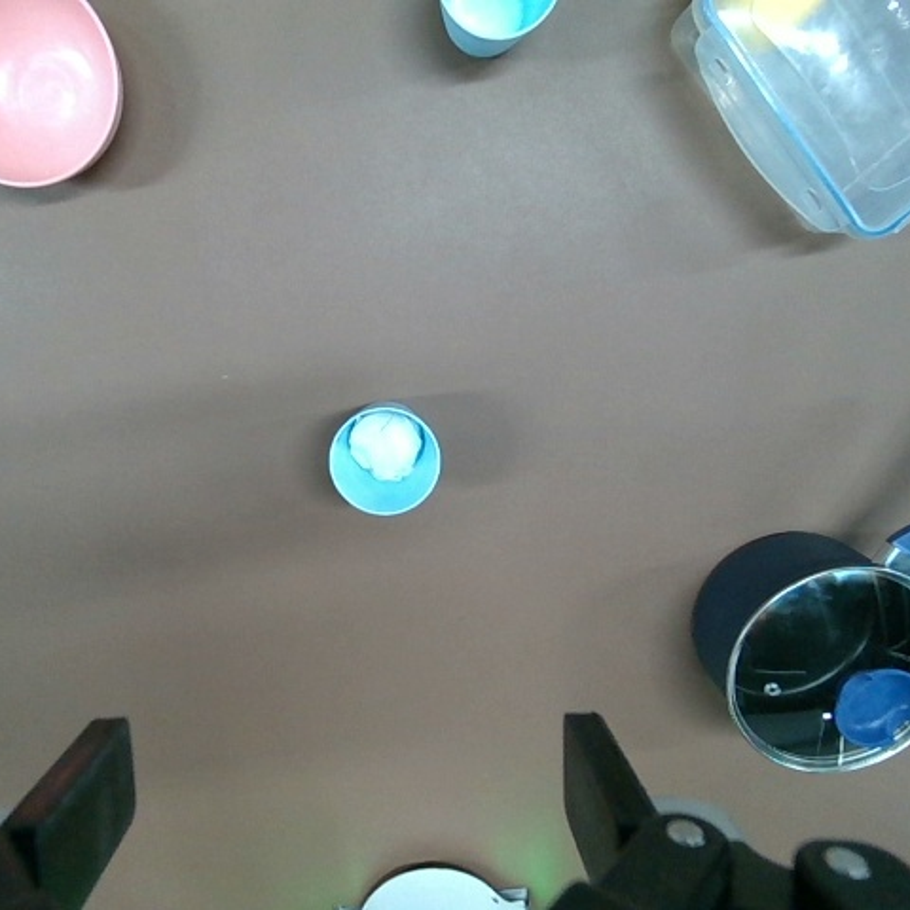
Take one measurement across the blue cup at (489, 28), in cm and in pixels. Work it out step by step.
Actual size ~ 5.7 cm
Edges: (446, 28), (535, 28)
Apparent size = 535 - 446 = 89 px
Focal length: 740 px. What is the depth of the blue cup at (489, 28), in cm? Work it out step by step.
Depth = focal length * actual size / apparent size = 740 * 5.7 / 89 = 47.4 cm
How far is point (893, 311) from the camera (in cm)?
55.5
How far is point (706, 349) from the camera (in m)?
0.564
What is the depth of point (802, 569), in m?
0.535
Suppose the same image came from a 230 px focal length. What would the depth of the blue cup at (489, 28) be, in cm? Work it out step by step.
Depth = focal length * actual size / apparent size = 230 * 5.7 / 89 = 14.7 cm
